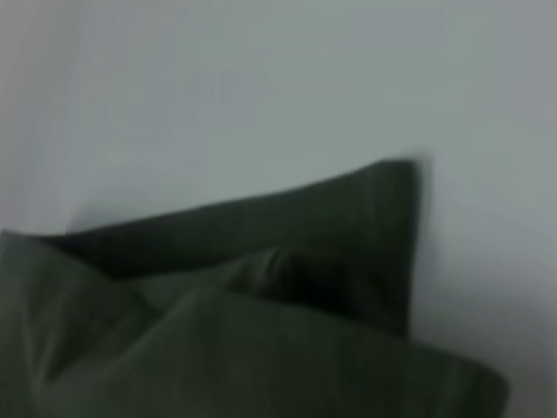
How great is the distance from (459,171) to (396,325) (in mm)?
51

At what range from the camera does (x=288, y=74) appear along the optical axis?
34.3 centimetres

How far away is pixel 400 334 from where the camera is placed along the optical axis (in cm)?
27.1

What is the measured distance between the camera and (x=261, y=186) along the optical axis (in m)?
0.339

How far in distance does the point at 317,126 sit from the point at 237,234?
5.0 centimetres

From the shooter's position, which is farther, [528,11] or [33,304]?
[33,304]

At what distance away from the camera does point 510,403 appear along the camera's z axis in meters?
0.247

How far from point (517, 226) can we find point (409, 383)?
0.060 m

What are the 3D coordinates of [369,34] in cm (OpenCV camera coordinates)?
(3.2, -6.2, 31.7)

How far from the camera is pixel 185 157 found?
1.243 feet

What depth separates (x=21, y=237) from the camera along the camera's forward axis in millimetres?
375

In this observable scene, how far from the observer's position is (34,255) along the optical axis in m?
0.354

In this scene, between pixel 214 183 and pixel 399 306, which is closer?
pixel 399 306

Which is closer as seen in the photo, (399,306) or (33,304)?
(399,306)

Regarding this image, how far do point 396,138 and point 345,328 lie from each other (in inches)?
3.29

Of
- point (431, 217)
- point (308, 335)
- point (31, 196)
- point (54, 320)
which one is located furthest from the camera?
point (31, 196)

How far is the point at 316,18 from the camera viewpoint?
34.0cm

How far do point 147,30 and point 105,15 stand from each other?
45 mm

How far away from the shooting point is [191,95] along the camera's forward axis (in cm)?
38.7

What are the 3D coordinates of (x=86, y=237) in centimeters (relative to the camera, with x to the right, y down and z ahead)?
(-8.2, 1.2, 38.5)

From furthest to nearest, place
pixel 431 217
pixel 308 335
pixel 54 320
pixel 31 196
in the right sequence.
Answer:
pixel 31 196 > pixel 54 320 > pixel 431 217 > pixel 308 335

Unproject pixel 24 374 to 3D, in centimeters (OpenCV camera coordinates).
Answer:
(-9.7, 6.3, 34.6)

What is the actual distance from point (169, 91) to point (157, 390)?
170mm
